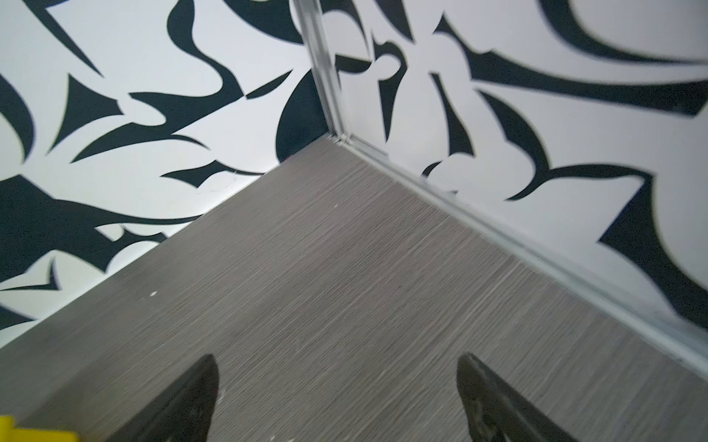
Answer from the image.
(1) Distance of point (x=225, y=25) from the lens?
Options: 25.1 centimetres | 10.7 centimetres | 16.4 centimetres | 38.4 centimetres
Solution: 38.4 centimetres
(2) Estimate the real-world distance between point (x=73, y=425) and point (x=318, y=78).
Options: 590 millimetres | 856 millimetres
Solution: 590 millimetres
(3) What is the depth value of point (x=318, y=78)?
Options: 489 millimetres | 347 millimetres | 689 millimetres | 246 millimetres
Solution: 489 millimetres
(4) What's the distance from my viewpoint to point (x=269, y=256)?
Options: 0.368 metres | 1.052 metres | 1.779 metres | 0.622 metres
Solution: 0.368 metres
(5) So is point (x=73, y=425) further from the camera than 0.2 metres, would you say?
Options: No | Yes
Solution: Yes
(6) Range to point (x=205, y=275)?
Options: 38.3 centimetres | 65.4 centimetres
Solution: 38.3 centimetres
